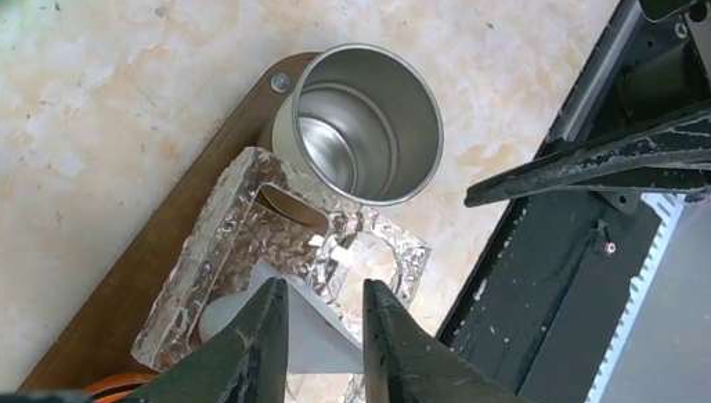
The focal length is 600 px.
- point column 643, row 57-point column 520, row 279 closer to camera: point column 520, row 279
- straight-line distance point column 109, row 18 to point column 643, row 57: 42.5 centimetres
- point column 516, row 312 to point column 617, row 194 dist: 13.4 centimetres
